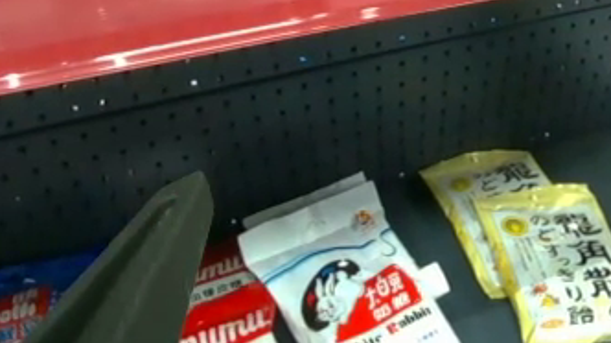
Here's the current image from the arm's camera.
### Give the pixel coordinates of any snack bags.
(365,325)

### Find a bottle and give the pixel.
Not in the image

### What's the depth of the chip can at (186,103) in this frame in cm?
Not in frame

